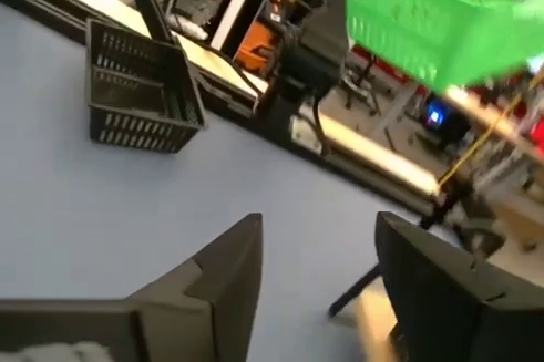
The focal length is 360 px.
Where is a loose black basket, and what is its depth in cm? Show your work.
Location: (139, 85)
Edges: (88, 85), (194, 85)
Size in the image = 194 − 88 = 106 px
True size ≈ 11.7 cm
Distance = focal length × true size / size in the image = 360 × 11.7 / 106 = 39.7 cm
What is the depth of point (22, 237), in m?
0.247
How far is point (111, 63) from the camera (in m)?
0.423
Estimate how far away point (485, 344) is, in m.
0.057
